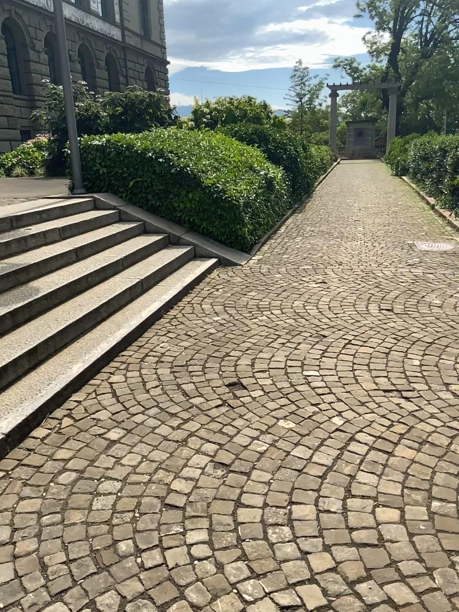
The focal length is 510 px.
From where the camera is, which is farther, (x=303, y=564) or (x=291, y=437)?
(x=291, y=437)

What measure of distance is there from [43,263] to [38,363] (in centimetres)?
153

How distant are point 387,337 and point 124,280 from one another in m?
2.43

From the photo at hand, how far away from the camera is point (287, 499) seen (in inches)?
85.0

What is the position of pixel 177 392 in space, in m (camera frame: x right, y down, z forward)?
(-0.32, 0.57, 3.14)

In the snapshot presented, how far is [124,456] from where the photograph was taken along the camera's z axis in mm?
2502

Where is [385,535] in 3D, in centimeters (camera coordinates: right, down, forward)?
(60, 90, 194)

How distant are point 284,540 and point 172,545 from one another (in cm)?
43

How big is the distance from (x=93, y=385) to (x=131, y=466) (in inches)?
35.3

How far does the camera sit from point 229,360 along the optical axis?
140 inches

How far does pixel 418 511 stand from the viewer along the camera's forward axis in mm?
2059

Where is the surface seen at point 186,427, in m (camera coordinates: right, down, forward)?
(-0.23, 0.70, 2.75)

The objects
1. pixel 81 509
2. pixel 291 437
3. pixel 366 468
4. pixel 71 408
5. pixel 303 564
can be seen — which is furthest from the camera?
pixel 71 408

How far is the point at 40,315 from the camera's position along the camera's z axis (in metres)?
3.68

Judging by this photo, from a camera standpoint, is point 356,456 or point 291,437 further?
point 291,437

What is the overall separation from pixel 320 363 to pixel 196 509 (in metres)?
1.62

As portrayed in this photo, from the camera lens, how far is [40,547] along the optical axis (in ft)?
6.36

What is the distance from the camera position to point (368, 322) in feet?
14.0

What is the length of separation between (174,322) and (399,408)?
207cm

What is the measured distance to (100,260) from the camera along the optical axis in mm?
4988

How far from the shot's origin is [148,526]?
204cm

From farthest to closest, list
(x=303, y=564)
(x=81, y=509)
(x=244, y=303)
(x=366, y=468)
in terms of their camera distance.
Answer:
(x=244, y=303) > (x=366, y=468) > (x=81, y=509) > (x=303, y=564)
